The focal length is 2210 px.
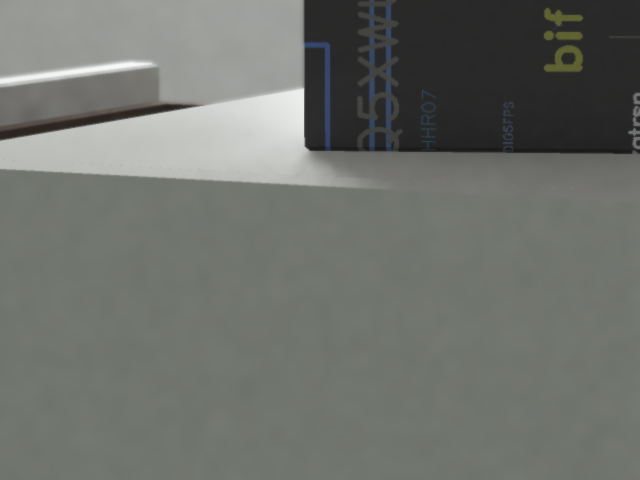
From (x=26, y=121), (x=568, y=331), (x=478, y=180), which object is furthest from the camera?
(x=26, y=121)

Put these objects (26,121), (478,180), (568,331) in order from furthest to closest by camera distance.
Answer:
(26,121)
(478,180)
(568,331)

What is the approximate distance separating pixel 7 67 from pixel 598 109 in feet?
9.803

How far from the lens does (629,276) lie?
0.937 ft

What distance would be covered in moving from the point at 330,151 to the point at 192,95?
2.890m

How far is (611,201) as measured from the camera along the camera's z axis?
28.5cm

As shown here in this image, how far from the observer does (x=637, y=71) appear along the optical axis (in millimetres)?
342

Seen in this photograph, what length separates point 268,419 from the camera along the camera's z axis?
1.021ft

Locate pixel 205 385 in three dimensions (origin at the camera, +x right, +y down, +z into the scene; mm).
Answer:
(-16, 21, 315)

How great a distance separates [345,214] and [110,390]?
47 millimetres

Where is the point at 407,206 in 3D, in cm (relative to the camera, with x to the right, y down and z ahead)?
(1.2, -0.5, 29.8)

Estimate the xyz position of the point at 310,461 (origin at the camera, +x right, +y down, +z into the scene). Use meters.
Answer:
(-0.001, 0.031, 0.309)

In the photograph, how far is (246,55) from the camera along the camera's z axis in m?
3.203

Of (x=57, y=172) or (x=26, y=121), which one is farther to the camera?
(x=26, y=121)

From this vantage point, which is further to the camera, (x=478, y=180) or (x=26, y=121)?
(x=26, y=121)

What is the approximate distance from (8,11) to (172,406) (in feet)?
9.852

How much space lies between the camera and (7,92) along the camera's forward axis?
658mm

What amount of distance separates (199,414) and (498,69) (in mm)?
74

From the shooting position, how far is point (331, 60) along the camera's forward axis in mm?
348

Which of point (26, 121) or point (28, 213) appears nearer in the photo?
point (28, 213)

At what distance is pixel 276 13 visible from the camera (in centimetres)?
318.5

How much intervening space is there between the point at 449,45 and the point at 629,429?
8.2 cm

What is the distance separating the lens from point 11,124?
0.661 metres
